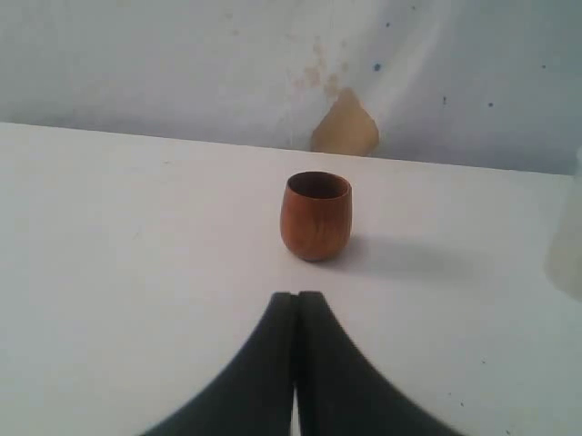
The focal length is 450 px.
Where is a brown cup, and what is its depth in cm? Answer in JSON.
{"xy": [316, 209], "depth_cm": 42.1}
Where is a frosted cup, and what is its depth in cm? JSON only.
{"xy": [565, 254], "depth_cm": 43.7}
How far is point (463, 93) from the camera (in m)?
0.689
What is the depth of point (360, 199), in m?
0.596
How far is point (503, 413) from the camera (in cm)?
31.2
